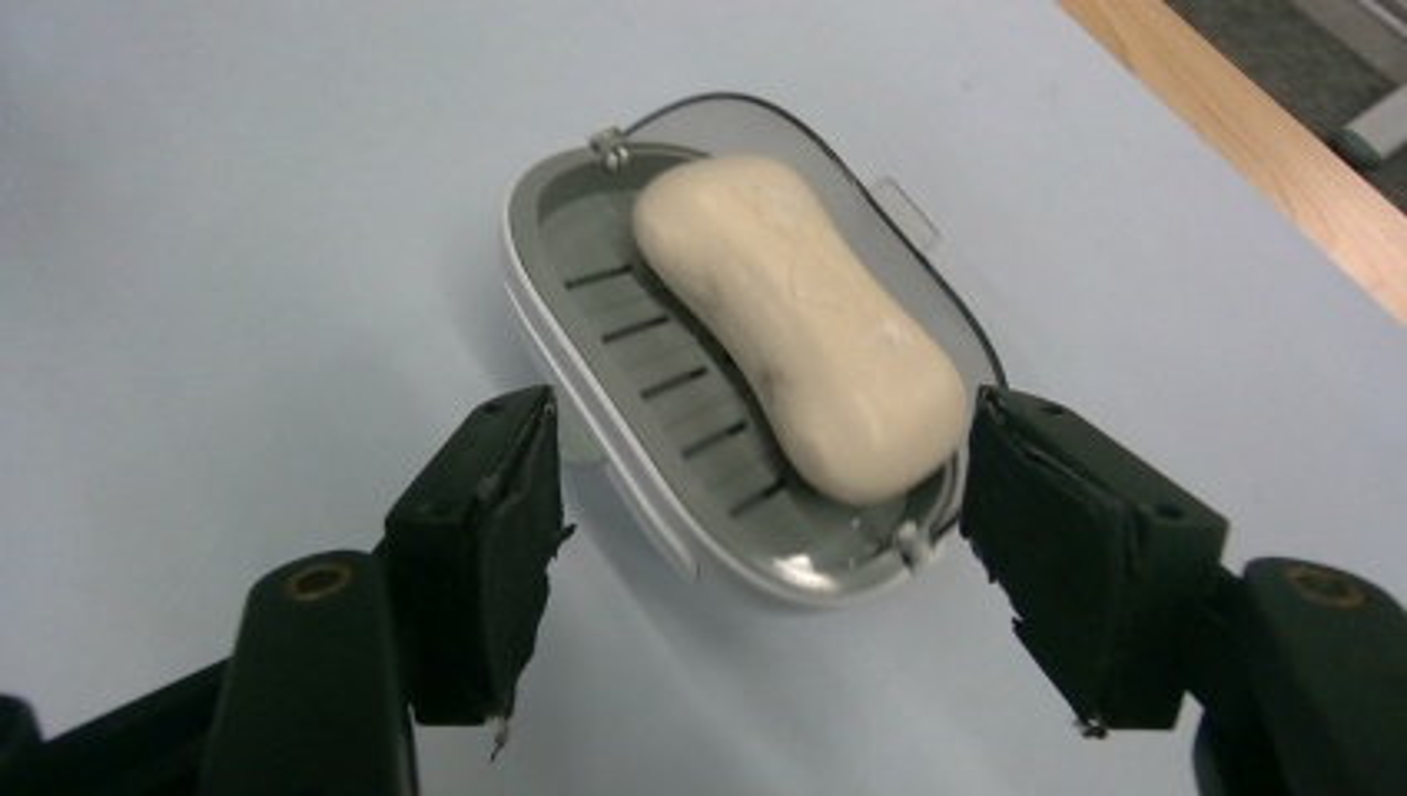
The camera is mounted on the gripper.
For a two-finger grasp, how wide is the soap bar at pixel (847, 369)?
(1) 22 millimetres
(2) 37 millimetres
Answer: (2) 37 millimetres
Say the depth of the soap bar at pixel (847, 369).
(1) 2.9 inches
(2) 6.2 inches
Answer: (2) 6.2 inches
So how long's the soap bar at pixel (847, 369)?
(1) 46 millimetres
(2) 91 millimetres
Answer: (2) 91 millimetres
